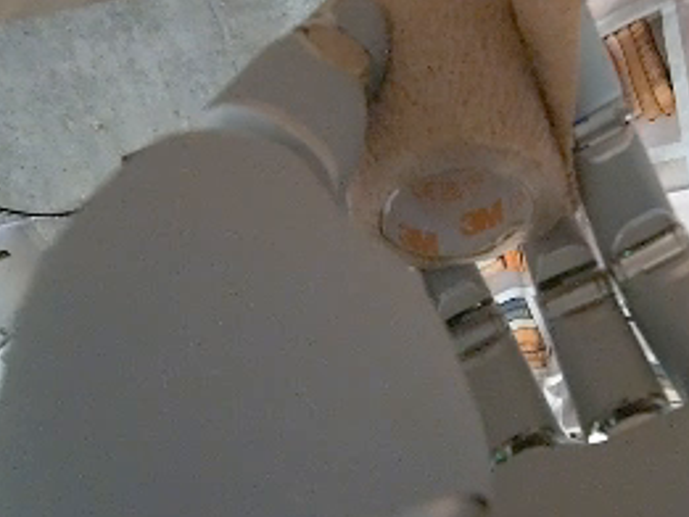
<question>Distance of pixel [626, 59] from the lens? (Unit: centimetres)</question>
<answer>~66.9cm.</answer>
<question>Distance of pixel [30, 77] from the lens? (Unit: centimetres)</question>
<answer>~83.4cm.</answer>
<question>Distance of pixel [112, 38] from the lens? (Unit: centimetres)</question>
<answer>~89.2cm.</answer>
